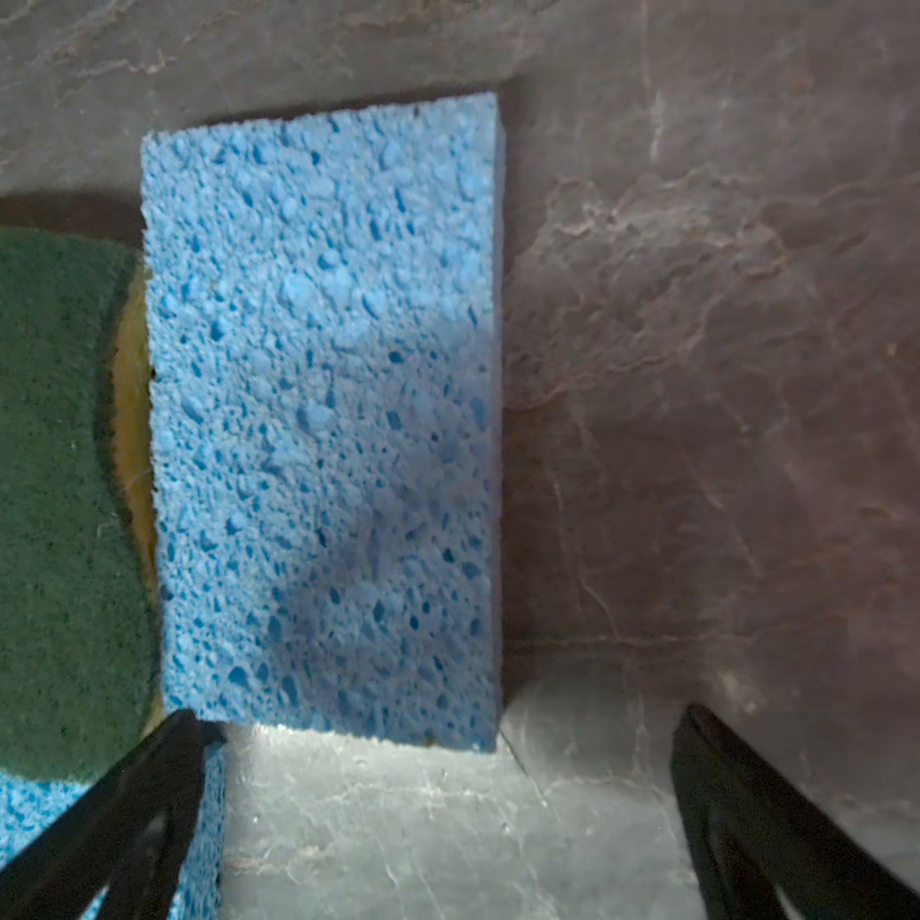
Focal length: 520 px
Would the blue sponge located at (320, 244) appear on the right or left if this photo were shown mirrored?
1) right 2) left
1) right

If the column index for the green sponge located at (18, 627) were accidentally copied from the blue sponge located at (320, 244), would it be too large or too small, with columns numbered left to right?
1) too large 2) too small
1) too large

